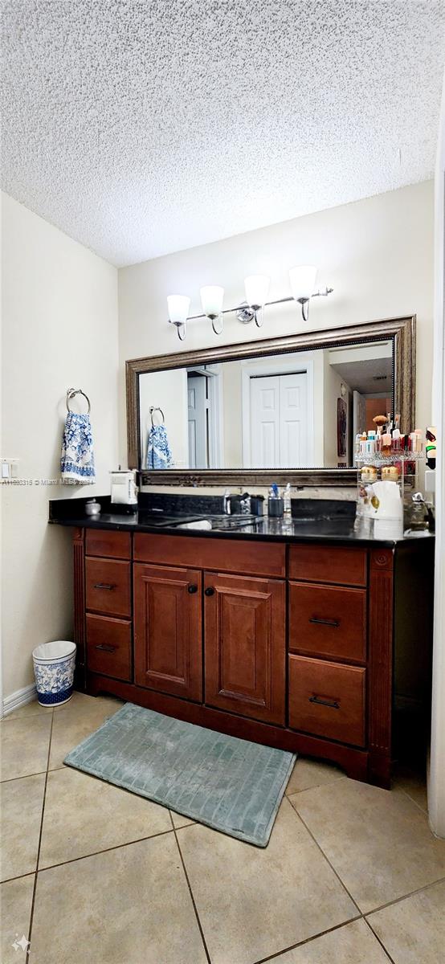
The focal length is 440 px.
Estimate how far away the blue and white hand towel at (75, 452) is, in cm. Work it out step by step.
Edges: (77, 413), (77, 484)
Physical span ≈ 38.4 cm
Span in pixels = 484 − 413 = 71 px
Distance from the camera = focal length × physical span / span in pixels = 440 × 38.4 / 71 = 238.0 cm
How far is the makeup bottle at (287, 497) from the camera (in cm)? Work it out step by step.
Edges: (287, 483), (287, 516)
Physical span ≈ 16.8 cm
Span in pixels = 516 − 483 = 33 px
Distance from the camera = focal length × physical span / span in pixels = 440 × 16.8 / 33 = 224.0 cm
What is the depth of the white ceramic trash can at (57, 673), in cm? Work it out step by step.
Edges: (55, 641), (55, 706)
Physical span ≈ 31.2 cm
Span in pixels = 706 − 641 = 65 px
Distance from the camera = focal length × physical span / span in pixels = 440 × 31.2 / 65 = 211.2 cm
